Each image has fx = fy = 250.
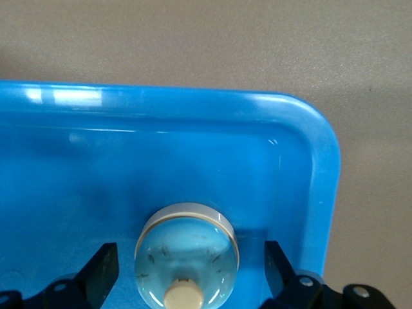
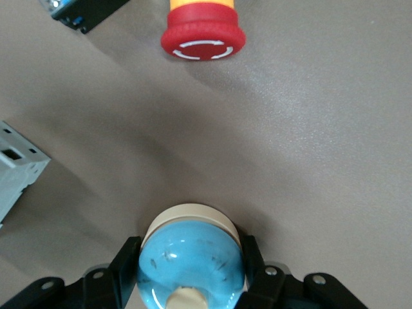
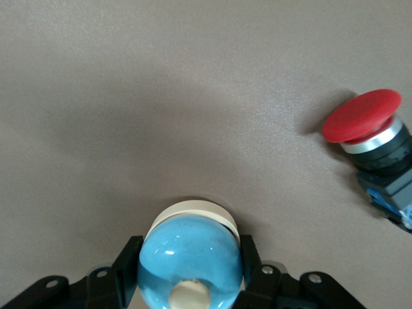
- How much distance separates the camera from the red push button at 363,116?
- 12.0 cm
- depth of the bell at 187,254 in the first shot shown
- 12.7 cm
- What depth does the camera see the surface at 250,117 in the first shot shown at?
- 11.7 cm
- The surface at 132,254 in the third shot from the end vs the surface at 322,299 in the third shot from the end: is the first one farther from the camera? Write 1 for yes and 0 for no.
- 1
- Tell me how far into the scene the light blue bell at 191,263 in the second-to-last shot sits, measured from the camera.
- 11.9 cm
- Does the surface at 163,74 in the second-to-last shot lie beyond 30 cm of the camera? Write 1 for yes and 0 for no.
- 0
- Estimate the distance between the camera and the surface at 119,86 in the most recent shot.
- 14.6 cm
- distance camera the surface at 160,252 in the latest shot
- 12.2 cm
